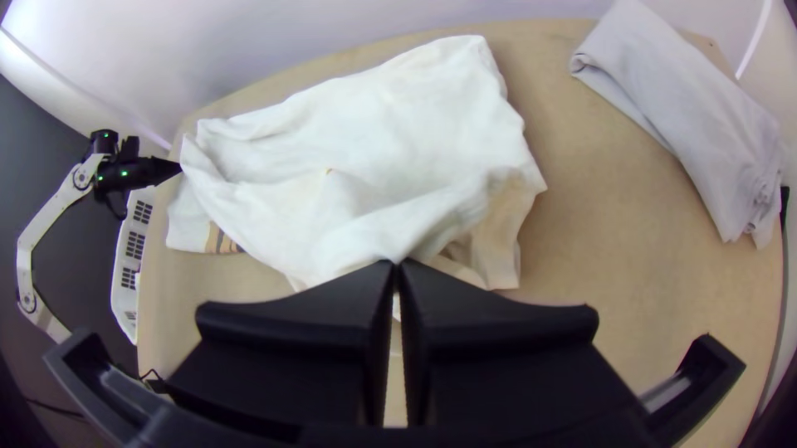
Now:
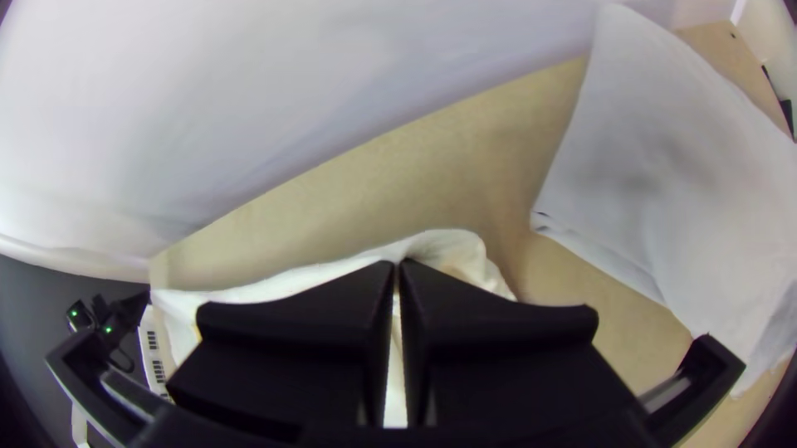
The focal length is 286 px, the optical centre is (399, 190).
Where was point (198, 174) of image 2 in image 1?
[304, 32]
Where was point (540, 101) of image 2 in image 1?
[582, 30]
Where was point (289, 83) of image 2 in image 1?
out of view
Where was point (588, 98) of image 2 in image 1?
[606, 19]
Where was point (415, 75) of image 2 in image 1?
[505, 14]
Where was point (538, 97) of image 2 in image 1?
[581, 28]
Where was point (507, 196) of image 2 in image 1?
[560, 60]
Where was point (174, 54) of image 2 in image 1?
out of view
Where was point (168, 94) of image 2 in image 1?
out of view
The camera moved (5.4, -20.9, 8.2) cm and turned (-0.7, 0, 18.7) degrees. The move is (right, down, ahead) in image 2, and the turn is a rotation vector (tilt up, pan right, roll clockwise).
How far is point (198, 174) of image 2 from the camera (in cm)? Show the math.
Match in image 1: (304, 32)
Lens distortion: too large to triangulate
Depth by eye ≈ 38.1 cm
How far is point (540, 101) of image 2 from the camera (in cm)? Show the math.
Match in image 1: (582, 30)
Lens distortion: too large to triangulate
Depth by eye ≈ 18.2 cm
